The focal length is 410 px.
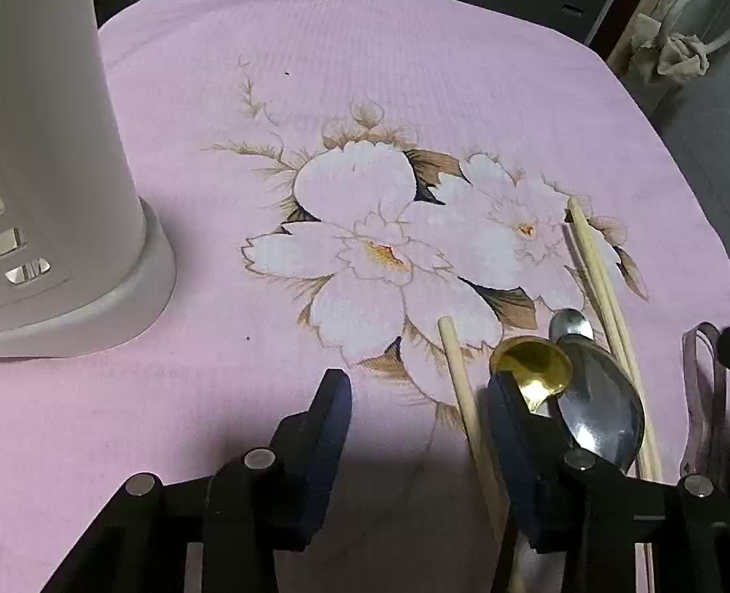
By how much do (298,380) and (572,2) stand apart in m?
1.230

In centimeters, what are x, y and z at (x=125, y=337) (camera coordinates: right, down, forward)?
(-8.4, 1.5, 12.6)

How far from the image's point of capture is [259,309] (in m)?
0.140

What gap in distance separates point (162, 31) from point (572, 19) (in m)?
1.152

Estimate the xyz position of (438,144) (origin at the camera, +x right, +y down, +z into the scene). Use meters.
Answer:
(0.036, -0.077, 0.196)

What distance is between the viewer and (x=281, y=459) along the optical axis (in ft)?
0.262

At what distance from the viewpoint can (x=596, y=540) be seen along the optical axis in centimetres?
5.0

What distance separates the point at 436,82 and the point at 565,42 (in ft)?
0.772

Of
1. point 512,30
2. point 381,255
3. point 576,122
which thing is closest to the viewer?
point 381,255

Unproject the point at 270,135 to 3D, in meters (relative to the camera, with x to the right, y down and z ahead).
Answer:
(-0.046, -0.075, 0.181)

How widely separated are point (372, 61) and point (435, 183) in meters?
0.110

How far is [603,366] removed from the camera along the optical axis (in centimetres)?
13.4

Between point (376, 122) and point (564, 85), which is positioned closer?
point (376, 122)

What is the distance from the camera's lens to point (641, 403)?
0.414 feet

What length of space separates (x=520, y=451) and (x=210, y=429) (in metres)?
0.089

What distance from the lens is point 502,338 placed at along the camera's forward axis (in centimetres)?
14.5

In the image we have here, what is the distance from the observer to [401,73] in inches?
8.87

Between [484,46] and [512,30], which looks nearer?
[484,46]

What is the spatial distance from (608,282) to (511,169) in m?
0.078

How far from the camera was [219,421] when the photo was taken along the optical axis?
0.390 feet

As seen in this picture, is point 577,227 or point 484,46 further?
point 484,46

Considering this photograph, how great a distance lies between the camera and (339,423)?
104 mm

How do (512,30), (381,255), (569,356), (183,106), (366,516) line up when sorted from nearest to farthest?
(366,516)
(569,356)
(381,255)
(183,106)
(512,30)
